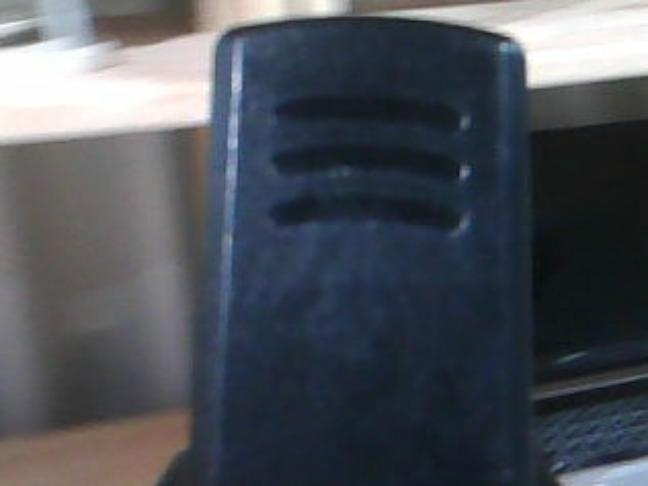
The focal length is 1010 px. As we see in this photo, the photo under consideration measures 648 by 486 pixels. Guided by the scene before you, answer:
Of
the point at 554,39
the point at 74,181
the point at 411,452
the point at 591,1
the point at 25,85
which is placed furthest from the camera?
the point at 74,181

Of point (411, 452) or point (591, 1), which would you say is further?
point (591, 1)

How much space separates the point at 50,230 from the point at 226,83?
0.763 meters

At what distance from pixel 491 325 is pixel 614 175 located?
811 mm

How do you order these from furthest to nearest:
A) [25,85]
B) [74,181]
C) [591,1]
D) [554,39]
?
[74,181], [591,1], [554,39], [25,85]

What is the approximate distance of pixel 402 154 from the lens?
0.103 metres

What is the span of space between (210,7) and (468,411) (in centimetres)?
54.4

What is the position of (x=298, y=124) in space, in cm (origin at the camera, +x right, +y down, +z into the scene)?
(-0.3, -1.2, 10.4)

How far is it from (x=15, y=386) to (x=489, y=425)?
2.718 feet

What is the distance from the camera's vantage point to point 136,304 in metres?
0.875

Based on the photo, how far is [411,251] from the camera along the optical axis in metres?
0.100

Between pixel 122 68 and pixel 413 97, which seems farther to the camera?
pixel 122 68

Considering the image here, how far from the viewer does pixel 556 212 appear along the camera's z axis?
85.2 centimetres

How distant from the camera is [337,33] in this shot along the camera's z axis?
0.105 metres

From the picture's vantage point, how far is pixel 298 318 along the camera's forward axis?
3.82 inches

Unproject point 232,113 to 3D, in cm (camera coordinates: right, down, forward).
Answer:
(-0.9, -1.3, 10.5)

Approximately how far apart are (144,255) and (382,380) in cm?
78.6

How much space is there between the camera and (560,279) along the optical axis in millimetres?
853

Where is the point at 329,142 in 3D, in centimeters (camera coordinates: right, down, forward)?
(0.0, -1.0, 10.3)

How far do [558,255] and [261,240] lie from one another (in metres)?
0.780

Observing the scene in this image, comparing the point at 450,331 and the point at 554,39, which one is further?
the point at 554,39

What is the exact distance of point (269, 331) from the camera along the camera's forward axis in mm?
96

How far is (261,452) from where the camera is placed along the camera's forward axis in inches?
3.65
